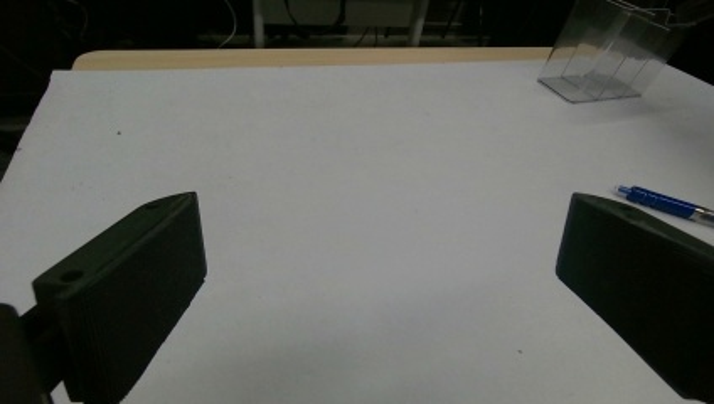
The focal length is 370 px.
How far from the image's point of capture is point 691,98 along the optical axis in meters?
0.478

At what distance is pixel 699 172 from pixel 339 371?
15.44 inches

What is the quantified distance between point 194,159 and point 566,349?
10.27 inches

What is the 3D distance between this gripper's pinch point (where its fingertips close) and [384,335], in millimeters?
94

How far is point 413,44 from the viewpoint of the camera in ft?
5.707

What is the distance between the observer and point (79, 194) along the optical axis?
22.2cm

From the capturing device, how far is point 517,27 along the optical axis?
1364 millimetres

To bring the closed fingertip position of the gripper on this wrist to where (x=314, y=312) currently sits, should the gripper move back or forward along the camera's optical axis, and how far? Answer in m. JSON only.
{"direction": "forward", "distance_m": 0.075}

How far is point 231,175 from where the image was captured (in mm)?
253

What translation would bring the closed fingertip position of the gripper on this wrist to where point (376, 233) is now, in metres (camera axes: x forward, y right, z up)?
(0.121, 0.003, -0.014)

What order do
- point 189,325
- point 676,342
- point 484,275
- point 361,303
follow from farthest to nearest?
point 484,275 > point 361,303 > point 189,325 > point 676,342

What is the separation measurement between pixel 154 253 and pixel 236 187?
0.600 feet

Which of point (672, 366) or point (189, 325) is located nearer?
point (672, 366)

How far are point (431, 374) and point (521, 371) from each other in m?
0.046

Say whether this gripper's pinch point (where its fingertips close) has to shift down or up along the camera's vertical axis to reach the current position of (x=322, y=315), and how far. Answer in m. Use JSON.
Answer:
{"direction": "down", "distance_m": 0.052}

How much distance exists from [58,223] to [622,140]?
0.478m

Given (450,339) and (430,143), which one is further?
(430,143)

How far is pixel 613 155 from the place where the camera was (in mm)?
345

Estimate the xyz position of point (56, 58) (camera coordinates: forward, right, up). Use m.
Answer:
(1.330, -1.101, 0.527)

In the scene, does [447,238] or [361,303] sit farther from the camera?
[447,238]

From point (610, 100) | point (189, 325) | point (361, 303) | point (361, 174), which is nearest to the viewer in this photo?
point (189, 325)

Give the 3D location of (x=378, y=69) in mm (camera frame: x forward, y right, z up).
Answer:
(416, 26, 150)

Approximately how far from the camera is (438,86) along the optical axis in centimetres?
40.5

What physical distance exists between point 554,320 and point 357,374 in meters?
0.117

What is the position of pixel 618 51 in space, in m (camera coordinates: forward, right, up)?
(0.397, 0.290, 0.165)

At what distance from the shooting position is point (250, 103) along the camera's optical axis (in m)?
0.326

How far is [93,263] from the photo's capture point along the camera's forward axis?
5.9 centimetres
